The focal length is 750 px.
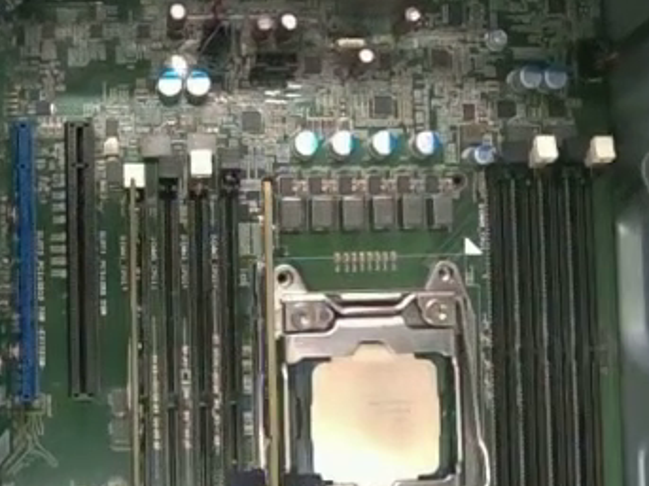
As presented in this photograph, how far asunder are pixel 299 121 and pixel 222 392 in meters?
0.095

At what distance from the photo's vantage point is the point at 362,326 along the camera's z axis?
25.6 cm

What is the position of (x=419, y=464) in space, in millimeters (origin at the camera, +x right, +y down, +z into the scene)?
(31, 73, 258)

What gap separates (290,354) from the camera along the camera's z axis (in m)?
0.248

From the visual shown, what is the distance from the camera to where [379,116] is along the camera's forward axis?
0.861 feet

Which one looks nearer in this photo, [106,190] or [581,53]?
[106,190]

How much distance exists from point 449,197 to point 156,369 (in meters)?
0.114

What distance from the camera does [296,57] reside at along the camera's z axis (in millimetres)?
244

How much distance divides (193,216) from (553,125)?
0.130 meters

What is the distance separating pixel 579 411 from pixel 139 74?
0.191m

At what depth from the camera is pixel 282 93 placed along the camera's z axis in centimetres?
25.6

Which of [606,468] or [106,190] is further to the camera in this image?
[606,468]

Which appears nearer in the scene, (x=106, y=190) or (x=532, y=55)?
(x=106, y=190)

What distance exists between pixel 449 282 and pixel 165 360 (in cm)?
10.0

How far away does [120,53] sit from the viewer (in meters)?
0.244

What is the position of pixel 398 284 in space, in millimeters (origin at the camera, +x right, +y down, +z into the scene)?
(24, 14, 263)

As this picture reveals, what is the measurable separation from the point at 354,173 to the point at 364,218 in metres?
0.016

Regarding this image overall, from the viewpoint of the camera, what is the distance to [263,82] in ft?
0.834

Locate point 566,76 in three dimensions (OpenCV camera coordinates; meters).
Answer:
(0.083, -0.058, 0.269)

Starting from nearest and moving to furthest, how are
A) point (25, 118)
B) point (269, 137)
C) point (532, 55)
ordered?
1. point (25, 118)
2. point (269, 137)
3. point (532, 55)

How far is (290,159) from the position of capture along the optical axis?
25.6cm

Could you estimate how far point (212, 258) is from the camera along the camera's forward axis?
249mm

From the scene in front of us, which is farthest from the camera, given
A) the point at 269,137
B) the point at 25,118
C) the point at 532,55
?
the point at 532,55
